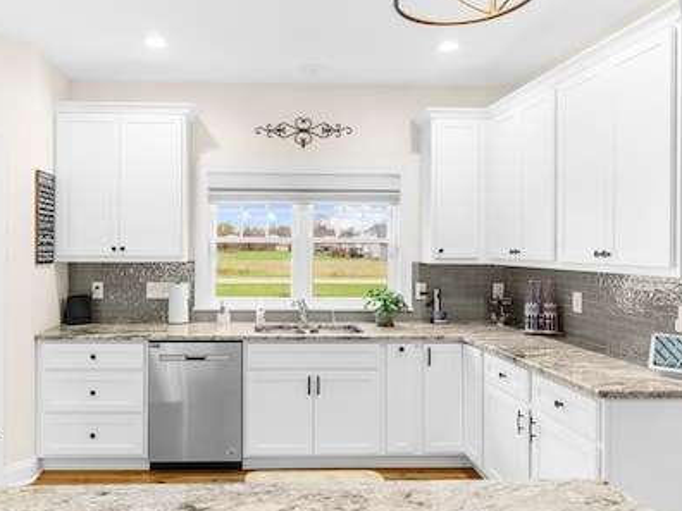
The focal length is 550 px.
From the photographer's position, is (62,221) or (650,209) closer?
(650,209)

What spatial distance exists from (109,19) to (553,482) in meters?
3.01

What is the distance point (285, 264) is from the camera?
4.38m

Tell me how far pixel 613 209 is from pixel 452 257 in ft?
4.66

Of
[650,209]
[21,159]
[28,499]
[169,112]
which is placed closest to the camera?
[28,499]

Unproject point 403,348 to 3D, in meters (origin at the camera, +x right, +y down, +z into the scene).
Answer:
(0.40, 0.62, 3.76)

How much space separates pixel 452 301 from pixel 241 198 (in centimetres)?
185

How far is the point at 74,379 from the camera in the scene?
3356mm

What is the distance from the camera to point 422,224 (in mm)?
4357

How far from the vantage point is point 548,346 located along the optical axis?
11.3 feet

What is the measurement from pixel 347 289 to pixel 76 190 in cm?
219

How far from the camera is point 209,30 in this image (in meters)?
3.11

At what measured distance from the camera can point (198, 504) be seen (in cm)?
112

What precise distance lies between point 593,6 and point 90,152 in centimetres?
317

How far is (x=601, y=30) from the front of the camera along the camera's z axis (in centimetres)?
342

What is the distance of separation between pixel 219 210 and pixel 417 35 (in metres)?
1.94

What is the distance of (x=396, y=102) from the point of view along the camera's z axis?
439 centimetres

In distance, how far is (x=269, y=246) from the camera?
4336 millimetres

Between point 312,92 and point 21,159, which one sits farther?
point 312,92

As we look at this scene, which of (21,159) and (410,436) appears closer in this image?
(21,159)

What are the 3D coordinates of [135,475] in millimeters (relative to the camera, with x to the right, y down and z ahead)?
(-1347, 1444, 3420)

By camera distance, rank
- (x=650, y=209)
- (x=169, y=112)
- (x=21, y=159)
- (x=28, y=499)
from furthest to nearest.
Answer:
(x=169, y=112) > (x=21, y=159) > (x=650, y=209) > (x=28, y=499)

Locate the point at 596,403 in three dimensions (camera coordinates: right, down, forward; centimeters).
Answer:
(107, 63, 249)
